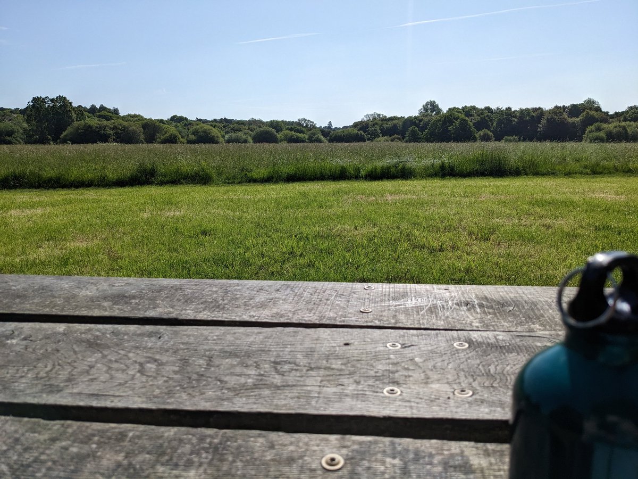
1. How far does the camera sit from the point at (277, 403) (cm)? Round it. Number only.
35
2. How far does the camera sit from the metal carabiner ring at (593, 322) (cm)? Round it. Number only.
34
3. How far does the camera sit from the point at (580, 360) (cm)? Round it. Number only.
34
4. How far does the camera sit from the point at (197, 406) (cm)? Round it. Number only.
35
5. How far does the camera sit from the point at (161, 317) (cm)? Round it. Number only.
37
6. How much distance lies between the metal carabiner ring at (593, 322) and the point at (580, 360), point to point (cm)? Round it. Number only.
2
